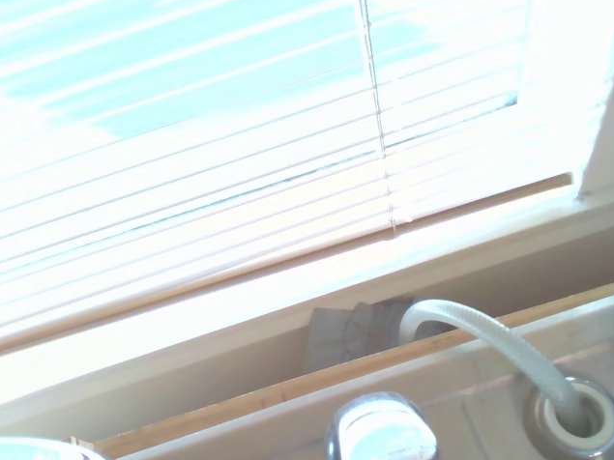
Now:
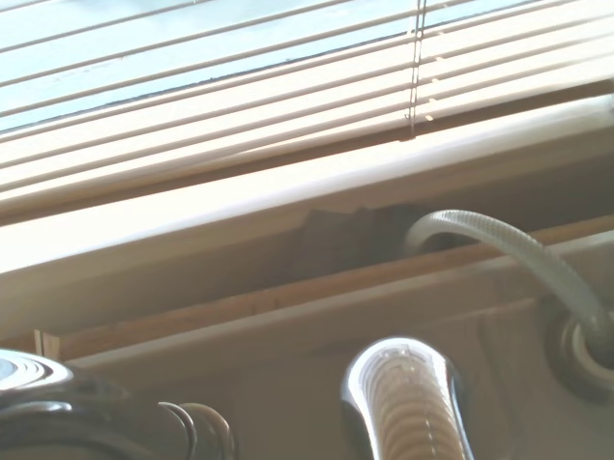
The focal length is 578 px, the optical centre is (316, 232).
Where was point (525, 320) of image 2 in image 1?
[502, 396]
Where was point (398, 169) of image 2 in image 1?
[389, 265]
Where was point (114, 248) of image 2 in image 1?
[136, 359]
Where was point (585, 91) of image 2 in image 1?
[547, 184]
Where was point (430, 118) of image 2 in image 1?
[410, 219]
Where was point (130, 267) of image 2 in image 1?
[151, 375]
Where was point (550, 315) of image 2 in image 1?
[524, 390]
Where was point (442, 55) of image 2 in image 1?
[407, 167]
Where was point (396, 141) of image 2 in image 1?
[383, 241]
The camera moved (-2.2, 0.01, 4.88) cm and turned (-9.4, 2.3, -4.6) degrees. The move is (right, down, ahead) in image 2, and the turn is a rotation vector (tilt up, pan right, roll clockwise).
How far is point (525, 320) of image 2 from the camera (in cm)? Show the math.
In image 1: (502, 396)
Lens distortion: small
With the camera's turn undone = (502, 396) rotated by (9.4, -2.3, 4.6) degrees = (462, 309)
Shift in x = 462 − 525 = -63 px
Pixels from centre = 462 − 316 = 146 px
Depth = (focal length × move right − pixels from centre × move ahead) ÷ shift = (578 × (-2.2) − 146 × 4.88) ÷ (-63) = (-1271.6 − 712.48) ÷ (-63) = -1984.08 ÷ (-63) = 31.5 cm
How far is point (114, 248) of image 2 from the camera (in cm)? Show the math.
In image 1: (136, 359)
Lens distortion: small
With the camera's turn undone = (136, 359) rotated by (9.4, -2.3, 4.6) degrees = (108, 248)
Shift in x = 108 − 114 = -6 px, too small to triangulate
Depth by eye ≈ 48.3 cm
